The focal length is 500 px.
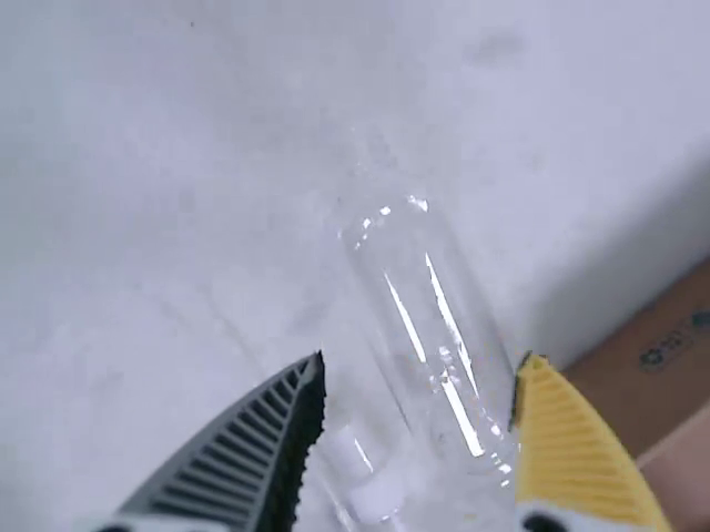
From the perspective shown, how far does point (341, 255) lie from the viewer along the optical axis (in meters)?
0.179

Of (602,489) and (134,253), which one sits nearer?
(602,489)

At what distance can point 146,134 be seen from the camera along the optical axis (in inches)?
6.30

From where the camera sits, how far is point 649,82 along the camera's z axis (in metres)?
0.171

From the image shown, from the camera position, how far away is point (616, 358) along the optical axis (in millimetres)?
185

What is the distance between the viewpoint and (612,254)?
0.190 m

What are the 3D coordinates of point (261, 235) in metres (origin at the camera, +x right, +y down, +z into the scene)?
(-0.033, -0.011, 0.174)

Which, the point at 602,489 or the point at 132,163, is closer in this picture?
the point at 602,489

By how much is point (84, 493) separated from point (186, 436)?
47 millimetres

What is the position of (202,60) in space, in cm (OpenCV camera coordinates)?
(-4.8, -6.4, 15.5)

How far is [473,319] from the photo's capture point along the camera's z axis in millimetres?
192

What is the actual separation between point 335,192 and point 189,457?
0.105 meters

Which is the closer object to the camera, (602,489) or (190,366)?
(602,489)

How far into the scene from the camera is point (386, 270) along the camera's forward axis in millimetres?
183

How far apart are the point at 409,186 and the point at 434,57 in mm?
42

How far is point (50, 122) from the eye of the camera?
0.512 ft

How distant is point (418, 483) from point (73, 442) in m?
0.137
